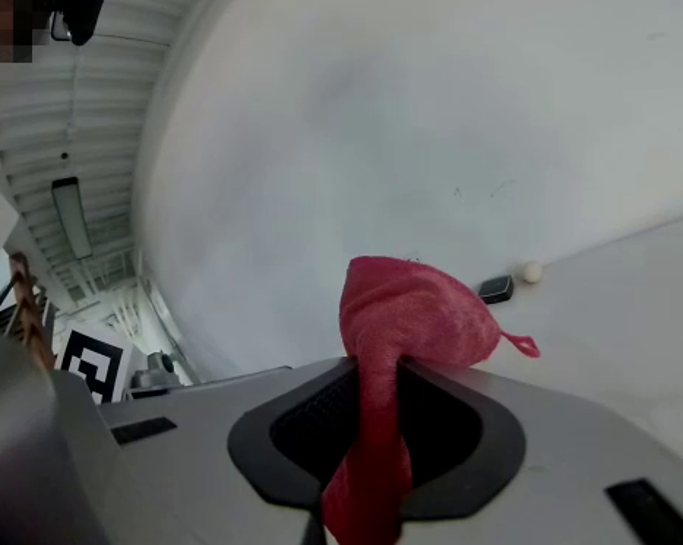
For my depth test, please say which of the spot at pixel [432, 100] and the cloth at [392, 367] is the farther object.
The spot at pixel [432, 100]
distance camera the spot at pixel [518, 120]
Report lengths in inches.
9.7 inches
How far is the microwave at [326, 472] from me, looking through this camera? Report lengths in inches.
Not in this picture
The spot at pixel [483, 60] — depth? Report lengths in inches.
9.1 inches
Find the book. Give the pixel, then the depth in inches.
No book in view
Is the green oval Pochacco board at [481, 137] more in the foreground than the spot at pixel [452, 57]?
No green oval Pochacco board visible
